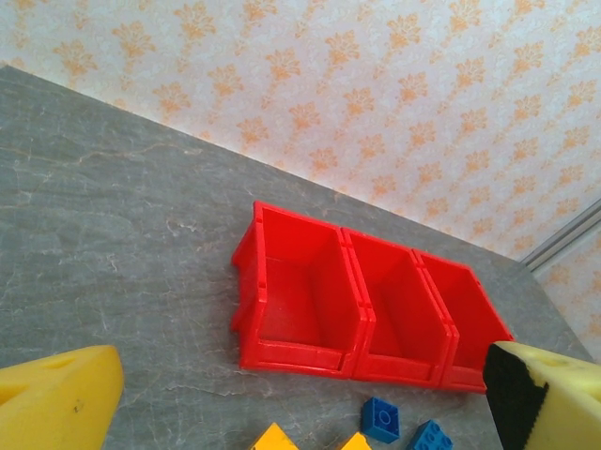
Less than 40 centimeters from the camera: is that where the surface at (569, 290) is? Nope.
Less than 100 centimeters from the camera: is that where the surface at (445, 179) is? Yep.
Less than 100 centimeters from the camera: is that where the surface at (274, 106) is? Yep.
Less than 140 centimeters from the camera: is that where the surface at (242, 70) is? Yep.
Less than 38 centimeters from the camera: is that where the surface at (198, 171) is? Nope.
